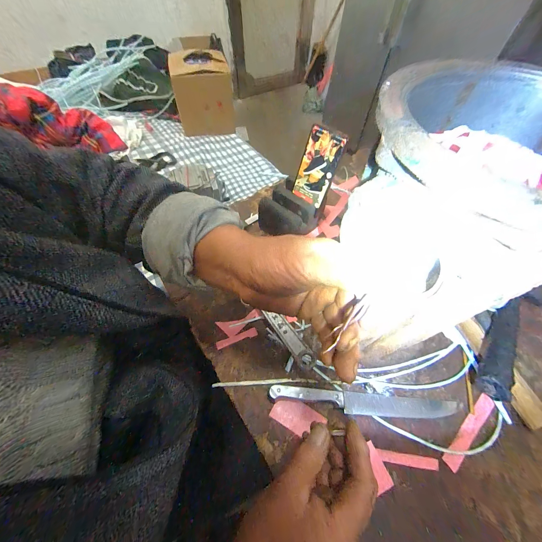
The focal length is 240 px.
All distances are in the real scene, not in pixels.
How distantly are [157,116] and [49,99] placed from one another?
41.9 cm

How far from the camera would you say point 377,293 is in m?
0.230

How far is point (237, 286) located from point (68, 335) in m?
0.155

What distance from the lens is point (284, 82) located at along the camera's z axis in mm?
2222

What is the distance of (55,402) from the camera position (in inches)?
7.28

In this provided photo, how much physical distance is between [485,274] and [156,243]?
0.284m

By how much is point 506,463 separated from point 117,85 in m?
1.807

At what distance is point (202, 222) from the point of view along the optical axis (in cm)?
23.5

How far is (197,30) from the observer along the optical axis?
182.7 cm

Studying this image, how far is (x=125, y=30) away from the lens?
1.671m

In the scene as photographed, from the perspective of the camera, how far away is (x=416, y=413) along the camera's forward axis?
14.16 inches

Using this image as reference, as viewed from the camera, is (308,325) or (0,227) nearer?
(0,227)

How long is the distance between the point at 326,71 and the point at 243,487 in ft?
9.113

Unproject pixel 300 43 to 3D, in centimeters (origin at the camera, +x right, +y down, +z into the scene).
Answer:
(27.1, -207.6, 214.8)

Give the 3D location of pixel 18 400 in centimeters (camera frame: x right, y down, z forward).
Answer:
(-17.9, 9.2, 16.7)

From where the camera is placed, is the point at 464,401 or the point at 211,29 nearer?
the point at 464,401

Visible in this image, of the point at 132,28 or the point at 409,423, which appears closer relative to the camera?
the point at 409,423

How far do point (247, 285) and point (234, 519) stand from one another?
23.9 centimetres

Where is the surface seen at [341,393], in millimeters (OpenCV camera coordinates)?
(110, 190, 365)

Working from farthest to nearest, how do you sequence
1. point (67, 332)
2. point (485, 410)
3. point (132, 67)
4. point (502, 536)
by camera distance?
point (132, 67) > point (485, 410) > point (502, 536) > point (67, 332)

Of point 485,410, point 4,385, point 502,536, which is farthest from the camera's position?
point 485,410

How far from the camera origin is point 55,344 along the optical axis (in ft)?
0.656

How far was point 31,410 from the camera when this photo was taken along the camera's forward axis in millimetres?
171
